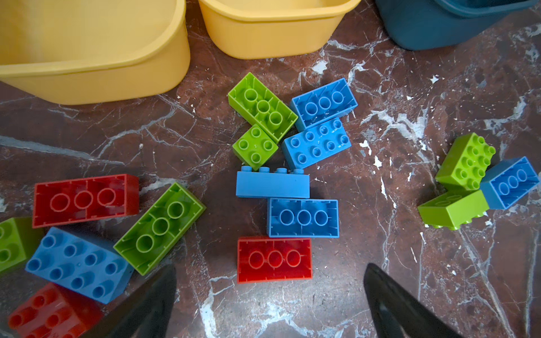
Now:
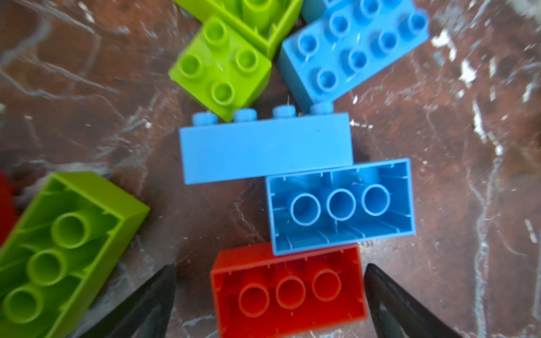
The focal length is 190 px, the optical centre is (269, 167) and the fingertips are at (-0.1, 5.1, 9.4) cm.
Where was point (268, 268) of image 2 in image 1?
[265, 243]
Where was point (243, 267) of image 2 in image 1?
[253, 240]
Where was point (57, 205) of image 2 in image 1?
[169, 197]
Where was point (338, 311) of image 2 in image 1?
[298, 272]
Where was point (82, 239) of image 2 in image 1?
[180, 215]
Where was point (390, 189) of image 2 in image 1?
[329, 214]
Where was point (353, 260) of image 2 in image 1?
[307, 246]
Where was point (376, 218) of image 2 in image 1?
[320, 227]
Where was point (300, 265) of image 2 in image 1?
[281, 245]
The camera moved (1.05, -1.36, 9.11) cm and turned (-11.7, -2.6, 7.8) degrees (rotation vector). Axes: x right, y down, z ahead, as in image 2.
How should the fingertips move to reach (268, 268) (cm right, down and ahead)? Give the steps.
In image 1: (265, 243)
Lens distortion: small
With the camera's turn undone = (265, 243) rotated by (11.7, 2.6, -7.8) degrees = (281, 200)
Disparity in y = 200 − 268 = -68 px
Pixels from centre = 200 − 167 = 33 px
Depth = (focal length × move down − pixels from centre × move ahead) / disparity = (190 × (-1.36) − 33 × 9.11) / (-68) = (-258.4 − 300.63) / (-68) = -559.03 / (-68) = 8.2 cm
Right of the camera ≈ -0.1 cm
Down from the camera ≈ 4.1 cm
From the fingertips = (right, down, depth) − fingertips = (-0.1, 4.1, 8.2) − (-0.1, 5.1, 9.4) = (0.0, -1.0, -1.2) cm
Between the fingers? maybe
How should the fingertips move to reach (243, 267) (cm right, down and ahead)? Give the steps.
In image 1: (253, 240)
Lens distortion: small
With the camera's turn undone = (253, 240) rotated by (11.7, 2.6, -7.8) degrees = (269, 199)
Disparity in y = 199 − 267 = -68 px
Pixels from centre = 199 − 167 = 32 px
Depth = (focal length × move down − pixels from centre × move ahead) / disparity = (190 × (-1.36) − 32 × 9.11) / (-68) = (-258.4 − 291.52) / (-68) = -549.92 / (-68) = 8.1 cm
Right of the camera ≈ -1.1 cm
Down from the camera ≈ 3.9 cm
From the fingertips = (right, down, depth) − fingertips = (-1.1, 3.9, 8.1) − (-0.1, 5.1, 9.4) = (-1.0, -1.2, -1.3) cm
Between the fingers? maybe
